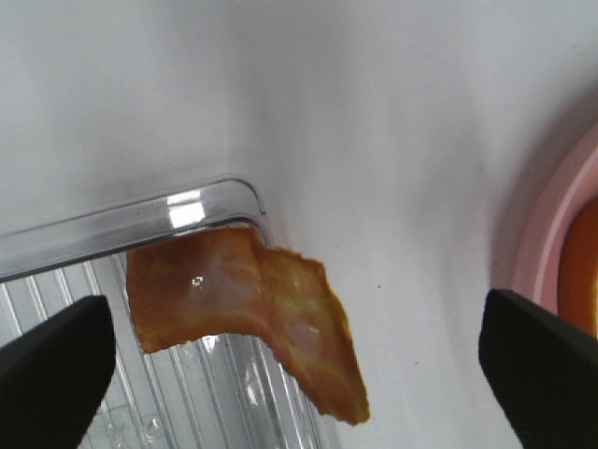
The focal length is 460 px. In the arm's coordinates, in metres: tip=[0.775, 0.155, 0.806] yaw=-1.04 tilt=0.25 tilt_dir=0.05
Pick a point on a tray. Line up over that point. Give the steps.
Tray: at (210, 392)
Spot straight below the gripper: (296, 325)
Gap right in the image ~ -0.026 m
Gap up in the image ~ -0.061 m
Image right, in the arm's axes = (cos(yaw), sin(yaw)) = (cos(-1.04), sin(-1.04)) = (0.506, -0.862)
Image up, in the arm's axes = (-sin(yaw), cos(yaw)) = (0.862, 0.506)
Move = gap right * image right + gap up * image up = -0.026 * (0.506, -0.862) + (-0.061) * (0.862, 0.506) = (-0.066, -0.008) m
Goal = tip + move = (0.775, 0.155) + (-0.066, -0.008) = (0.709, 0.147) m
Distance to move = sqrt((-0.066)**2 + (-0.008)**2) = 0.066 m
Lined up before the move (within 0.02 m)? 0.066 >= 0.02, so no
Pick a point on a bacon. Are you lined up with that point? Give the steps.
Bacon: at (208, 282)
Spot straight below the gripper: (296, 325)
Gap right in the image ~ -0.026 m
Gap up in the image ~ -0.011 m, after correcting for the viewing angle (in raw pixels, the point is above the landing spot)
Image right, in the arm's axes = (cos(yaw), sin(yaw)) = (cos(-1.04), sin(-1.04)) = (0.506, -0.862)
Image up, in the arm's axes = (-sin(yaw), cos(yaw)) = (0.862, 0.506)
Move = gap right * image right + gap up * image up = -0.026 * (0.506, -0.862) + (-0.011) * (0.862, 0.506) = (-0.023, 0.017) m
Goal = tip + move = (0.775, 0.155) + (-0.023, 0.017) = (0.752, 0.172) m
Distance to move = sqrt((-0.023)**2 + 0.017**2) = 0.029 m
Lined up (within 0.02 m)? 0.029 >= 0.02, so no
